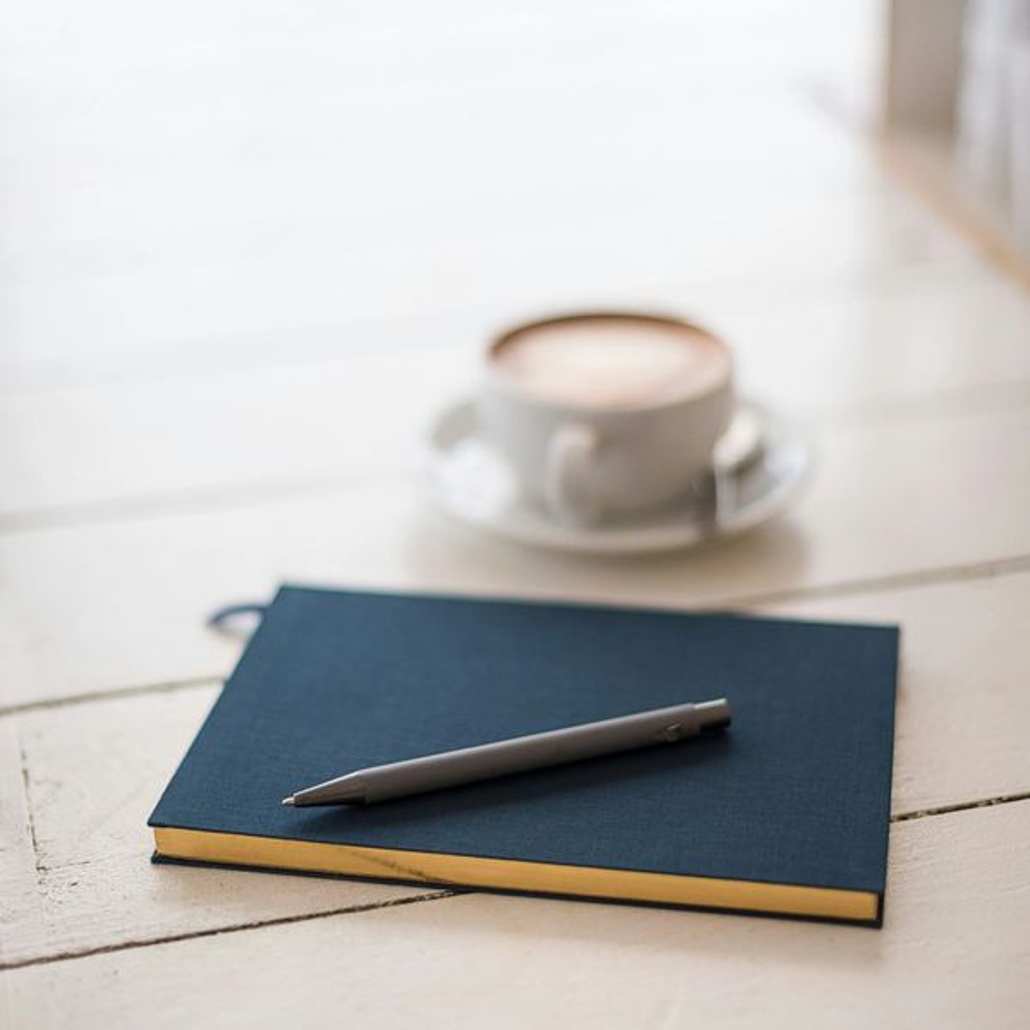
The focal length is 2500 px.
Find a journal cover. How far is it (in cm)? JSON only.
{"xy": [577, 814], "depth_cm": 78.4}
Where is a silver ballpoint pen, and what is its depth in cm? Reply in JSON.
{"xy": [517, 756], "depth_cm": 80.1}
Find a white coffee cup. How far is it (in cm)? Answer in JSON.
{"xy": [606, 409], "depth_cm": 91.7}
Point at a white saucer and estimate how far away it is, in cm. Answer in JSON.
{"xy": [649, 531], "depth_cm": 93.6}
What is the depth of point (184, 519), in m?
1.007
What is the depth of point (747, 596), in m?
0.929
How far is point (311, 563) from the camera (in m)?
0.968
